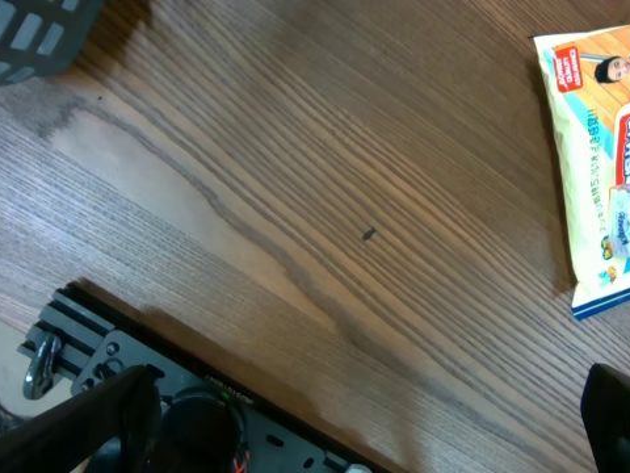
The distance between the lens and the packet near (622, 91) is 11 inches.
To grasp the packet near (622, 91), the jaws have to slide right.
